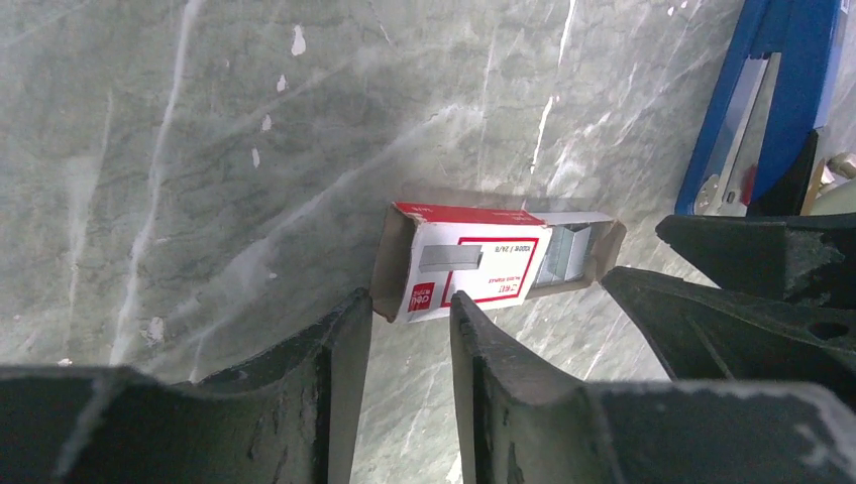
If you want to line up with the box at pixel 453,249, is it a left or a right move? Right.
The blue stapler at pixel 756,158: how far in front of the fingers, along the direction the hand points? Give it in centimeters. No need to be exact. 12 centimeters.
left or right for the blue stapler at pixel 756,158 Right.
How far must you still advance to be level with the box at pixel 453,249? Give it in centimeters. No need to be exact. 1 centimeter.
